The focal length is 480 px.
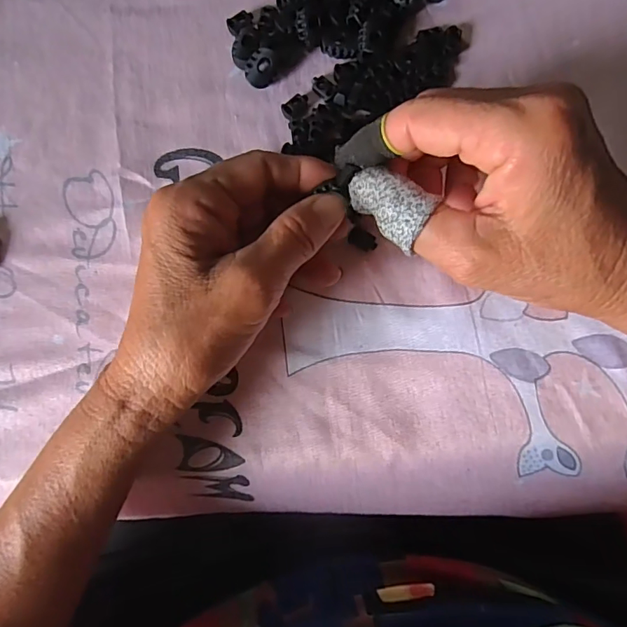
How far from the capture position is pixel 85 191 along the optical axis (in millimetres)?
252

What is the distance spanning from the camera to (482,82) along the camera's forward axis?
267 millimetres

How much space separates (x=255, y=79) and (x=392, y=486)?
23.2cm

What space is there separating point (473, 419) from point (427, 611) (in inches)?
3.68

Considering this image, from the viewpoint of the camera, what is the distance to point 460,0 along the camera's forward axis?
269 millimetres

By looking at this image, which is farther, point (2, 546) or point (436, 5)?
point (436, 5)

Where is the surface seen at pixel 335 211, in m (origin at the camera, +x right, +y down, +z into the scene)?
(0.009, -0.047, 0.212)

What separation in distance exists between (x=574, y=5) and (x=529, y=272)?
0.634 ft

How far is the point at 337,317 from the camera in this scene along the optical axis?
0.834 ft

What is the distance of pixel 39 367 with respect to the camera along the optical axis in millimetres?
244

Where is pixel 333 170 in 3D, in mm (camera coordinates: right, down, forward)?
(8, -67, 216)

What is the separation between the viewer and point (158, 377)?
18.0 centimetres

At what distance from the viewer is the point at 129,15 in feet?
0.852

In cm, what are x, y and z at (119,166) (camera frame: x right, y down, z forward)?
(-10.9, -8.3, 25.2)

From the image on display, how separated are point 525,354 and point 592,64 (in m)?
0.169

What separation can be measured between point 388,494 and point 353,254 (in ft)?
0.420

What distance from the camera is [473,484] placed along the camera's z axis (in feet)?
0.871

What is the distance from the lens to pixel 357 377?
0.252 meters

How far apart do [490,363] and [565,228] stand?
9.4 cm

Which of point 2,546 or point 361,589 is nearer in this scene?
point 2,546

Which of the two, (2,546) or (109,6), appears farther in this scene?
(109,6)
